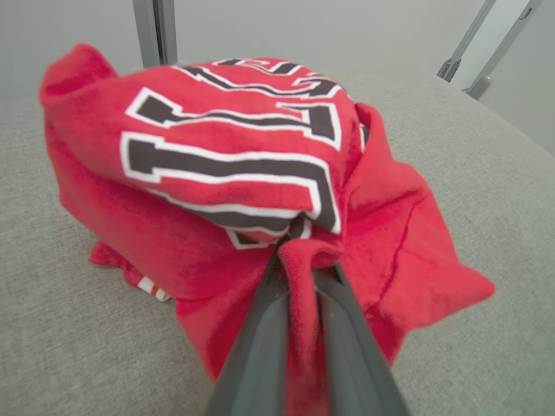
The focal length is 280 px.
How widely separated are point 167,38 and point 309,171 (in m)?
0.572

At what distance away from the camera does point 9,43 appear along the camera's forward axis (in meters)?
0.415

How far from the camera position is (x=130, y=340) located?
0.133 m

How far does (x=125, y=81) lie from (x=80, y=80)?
0.043 ft

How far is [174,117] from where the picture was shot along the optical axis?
86 millimetres

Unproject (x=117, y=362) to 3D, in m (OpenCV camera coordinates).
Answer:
(-0.069, 0.067, 0.126)

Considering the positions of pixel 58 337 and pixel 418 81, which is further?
pixel 418 81

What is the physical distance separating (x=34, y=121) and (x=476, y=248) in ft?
1.176

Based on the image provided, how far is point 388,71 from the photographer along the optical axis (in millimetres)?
455

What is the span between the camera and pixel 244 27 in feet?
1.901

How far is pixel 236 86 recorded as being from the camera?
106 millimetres

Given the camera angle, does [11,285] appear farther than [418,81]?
No

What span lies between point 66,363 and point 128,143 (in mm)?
106

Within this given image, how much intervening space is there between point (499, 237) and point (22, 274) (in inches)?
13.39

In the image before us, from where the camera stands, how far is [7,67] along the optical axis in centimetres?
43.3

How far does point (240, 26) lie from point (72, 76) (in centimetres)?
58.2

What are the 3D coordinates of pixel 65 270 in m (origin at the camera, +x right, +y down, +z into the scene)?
(-0.105, 0.031, 0.149)

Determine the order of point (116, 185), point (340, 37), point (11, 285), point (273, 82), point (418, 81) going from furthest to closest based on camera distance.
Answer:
point (340, 37) > point (418, 81) > point (11, 285) > point (273, 82) > point (116, 185)

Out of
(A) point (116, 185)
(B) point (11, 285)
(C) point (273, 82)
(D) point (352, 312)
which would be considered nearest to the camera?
(D) point (352, 312)

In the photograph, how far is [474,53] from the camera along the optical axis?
929 millimetres

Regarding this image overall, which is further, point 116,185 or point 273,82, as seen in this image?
point 273,82

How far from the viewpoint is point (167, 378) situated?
126 mm

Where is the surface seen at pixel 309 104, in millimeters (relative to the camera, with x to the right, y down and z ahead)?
(11, -36, 100)
